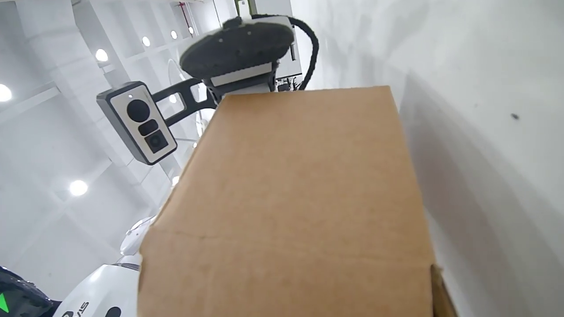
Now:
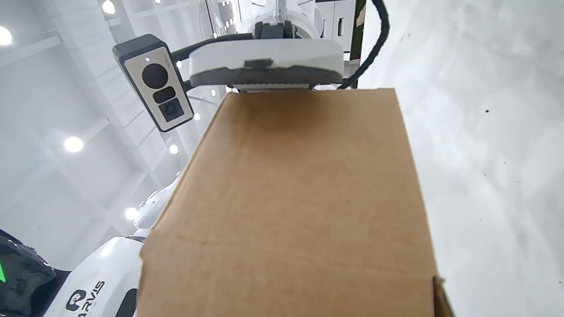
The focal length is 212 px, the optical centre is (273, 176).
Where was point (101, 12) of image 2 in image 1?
[94, 60]
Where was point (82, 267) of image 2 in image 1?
[73, 293]
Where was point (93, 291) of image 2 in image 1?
[79, 310]
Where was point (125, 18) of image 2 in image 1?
[118, 64]
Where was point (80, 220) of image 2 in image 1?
[90, 261]
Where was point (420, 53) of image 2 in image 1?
[322, 72]
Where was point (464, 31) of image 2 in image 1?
[332, 53]
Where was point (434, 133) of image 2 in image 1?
hidden
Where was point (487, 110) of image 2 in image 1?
hidden
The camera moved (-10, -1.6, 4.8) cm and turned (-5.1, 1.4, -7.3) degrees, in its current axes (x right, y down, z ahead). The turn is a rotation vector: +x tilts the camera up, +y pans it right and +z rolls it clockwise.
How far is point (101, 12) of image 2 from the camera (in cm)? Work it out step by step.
Same point in image 1: (94, 60)
Lens distortion: too large to triangulate
Depth by eye ≈ 381.9 cm
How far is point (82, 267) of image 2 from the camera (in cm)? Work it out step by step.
Same point in image 1: (73, 293)
Lens distortion: too large to triangulate
Depth by eye ≈ 37.0 cm
